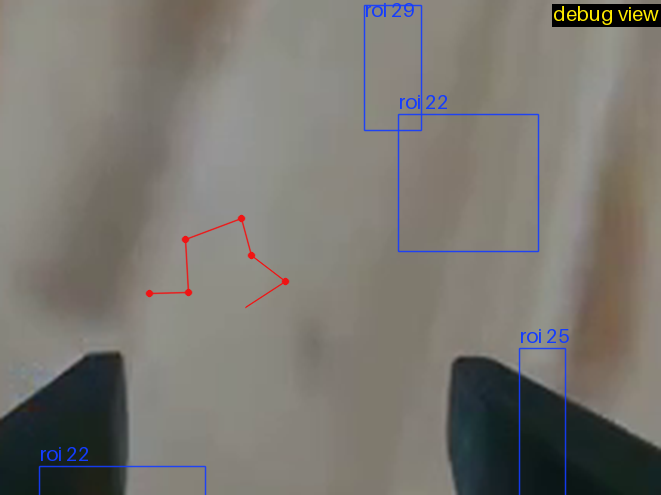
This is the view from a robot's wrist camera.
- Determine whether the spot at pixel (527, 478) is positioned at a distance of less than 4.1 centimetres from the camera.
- Nope
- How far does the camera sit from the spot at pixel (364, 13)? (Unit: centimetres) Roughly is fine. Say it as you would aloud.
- Twenty-two centimetres
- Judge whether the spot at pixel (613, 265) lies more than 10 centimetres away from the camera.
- Yep
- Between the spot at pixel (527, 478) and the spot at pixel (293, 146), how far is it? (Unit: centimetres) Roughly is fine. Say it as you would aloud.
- Thirteen centimetres
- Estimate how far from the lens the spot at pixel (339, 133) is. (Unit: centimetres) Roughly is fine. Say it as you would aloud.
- Twenty-one centimetres
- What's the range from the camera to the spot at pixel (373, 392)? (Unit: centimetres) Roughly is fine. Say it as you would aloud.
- Twenty-one centimetres
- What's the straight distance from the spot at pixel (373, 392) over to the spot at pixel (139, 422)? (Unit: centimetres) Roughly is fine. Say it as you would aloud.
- Five centimetres
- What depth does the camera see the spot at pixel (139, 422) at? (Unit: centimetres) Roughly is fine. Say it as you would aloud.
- Nineteen centimetres
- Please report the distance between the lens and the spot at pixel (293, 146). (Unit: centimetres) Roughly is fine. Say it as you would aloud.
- Twenty-one centimetres
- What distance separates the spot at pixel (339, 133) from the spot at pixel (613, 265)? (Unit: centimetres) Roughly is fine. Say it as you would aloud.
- Seven centimetres
